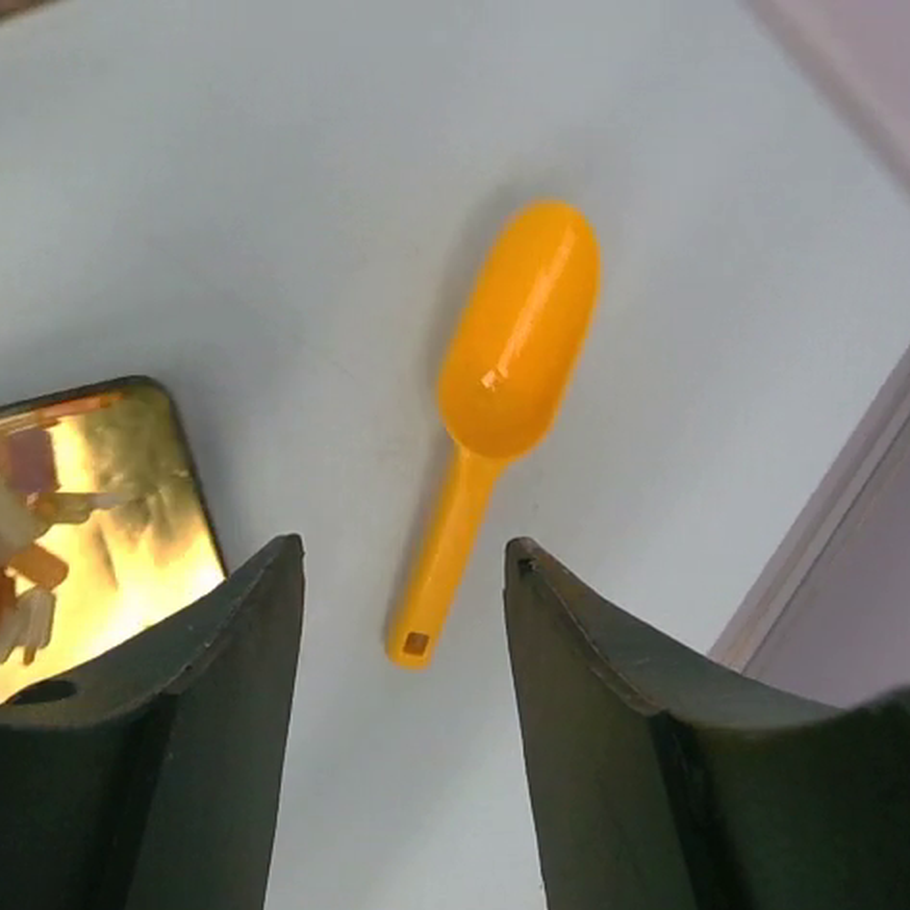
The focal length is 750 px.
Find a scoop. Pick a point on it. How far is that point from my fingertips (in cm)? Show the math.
Where the fingertips would meet: at (396, 542), depth: about 14.9 cm
Scoop: at (508, 364), depth: about 35.4 cm
Forward = object depth - fingertip depth = 35.4 - 14.9 = 20.5 cm
Right of the fingertips: about 5.1 cm
Down from the fingertips: about -6.1 cm
Straight-line distance = sqrt(forward^2 + right^2 + down^2) = sqrt(20.5^2 + 5.1^2 + (-6.1)^2) = 22.0 cm
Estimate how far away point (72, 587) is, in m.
0.340
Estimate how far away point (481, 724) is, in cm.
41.2
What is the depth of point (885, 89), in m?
0.433
